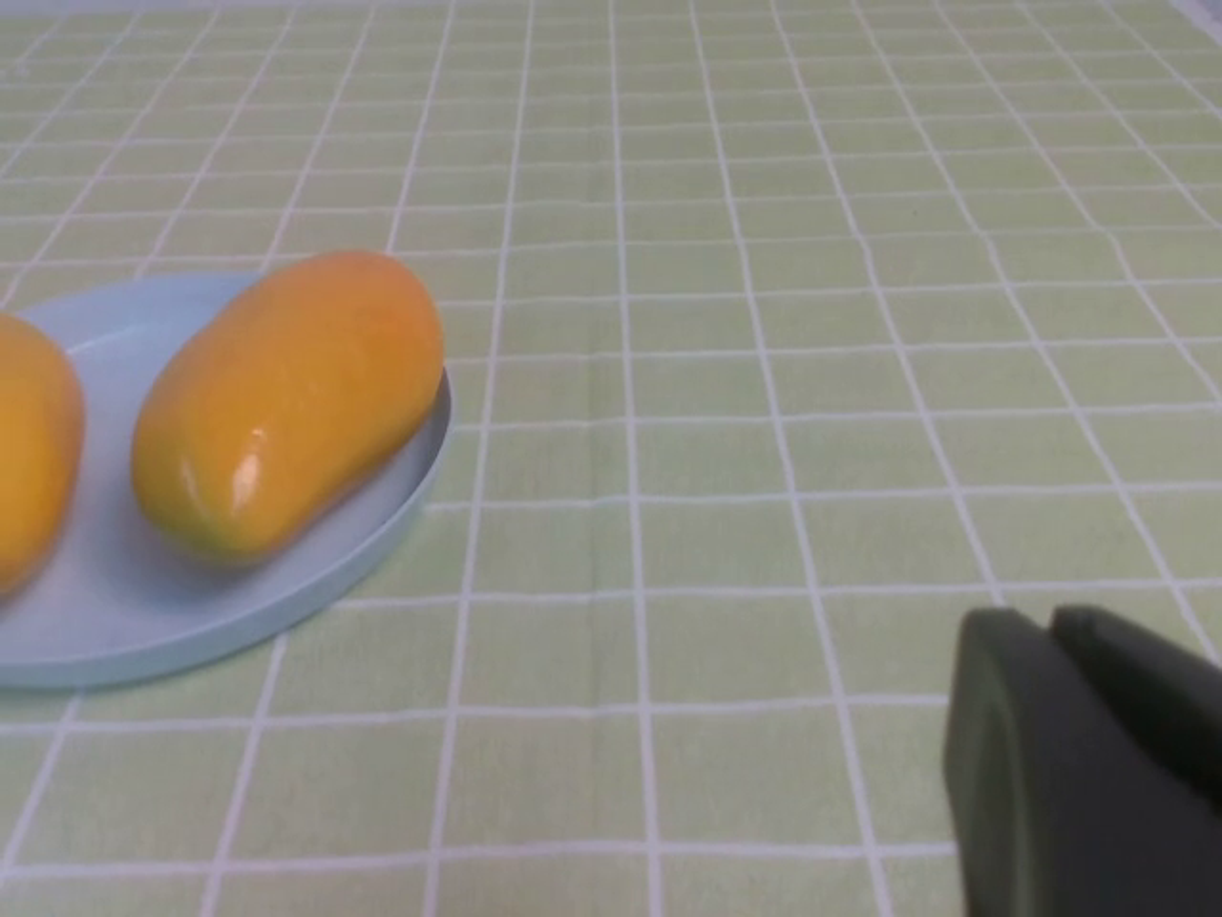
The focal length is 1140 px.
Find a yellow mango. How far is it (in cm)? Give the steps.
Location: (308, 383)
Opposite edges: (210, 322), (362, 483)
Size in the image = √((362 - 210)² + (483 - 322)²) = 221 px
Actual size ≈ 6.4 cm
Depth = focal length · actual size / size in the image = 1140 · 6.4 / 221 = 33.0 cm
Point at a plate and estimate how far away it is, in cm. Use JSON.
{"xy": [121, 610], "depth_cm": 31.4}
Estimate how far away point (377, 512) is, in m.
0.331
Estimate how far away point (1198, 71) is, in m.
0.589
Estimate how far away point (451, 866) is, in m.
0.254
